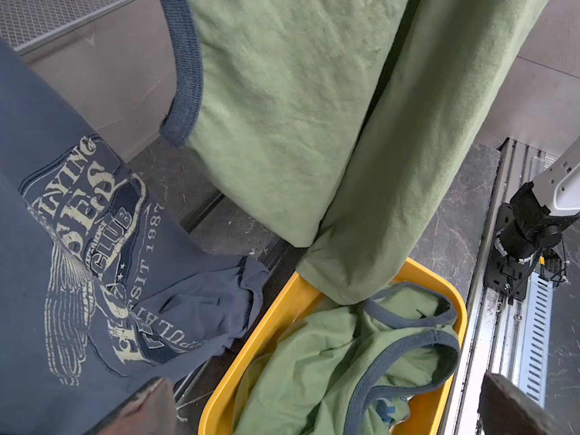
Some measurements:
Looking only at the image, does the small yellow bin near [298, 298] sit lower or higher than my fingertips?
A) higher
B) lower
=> A
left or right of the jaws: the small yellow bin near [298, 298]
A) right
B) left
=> B
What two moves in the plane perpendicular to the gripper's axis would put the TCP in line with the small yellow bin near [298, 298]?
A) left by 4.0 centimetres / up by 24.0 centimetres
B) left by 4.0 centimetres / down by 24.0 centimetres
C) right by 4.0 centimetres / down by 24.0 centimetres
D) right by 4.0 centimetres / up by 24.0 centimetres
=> B
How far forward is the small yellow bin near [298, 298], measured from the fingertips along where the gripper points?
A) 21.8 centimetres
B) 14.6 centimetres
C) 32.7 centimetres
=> C
